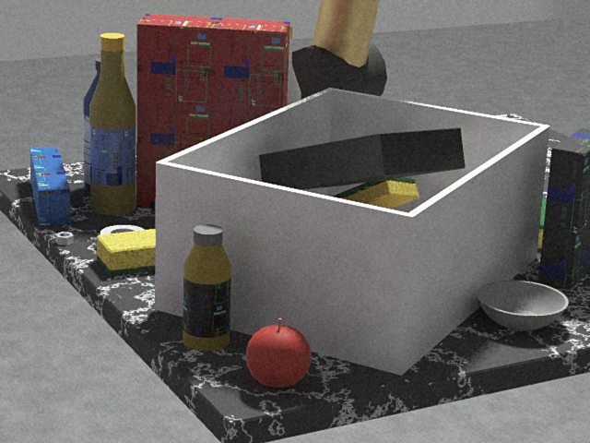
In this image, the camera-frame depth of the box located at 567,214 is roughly 1.65 m.
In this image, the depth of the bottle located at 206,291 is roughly 1.45 m.
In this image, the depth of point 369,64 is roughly 2.05 m.
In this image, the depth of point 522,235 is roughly 1.70 m.
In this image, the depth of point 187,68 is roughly 1.82 m.
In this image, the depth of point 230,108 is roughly 1.84 m.
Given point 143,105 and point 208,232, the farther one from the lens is point 143,105.
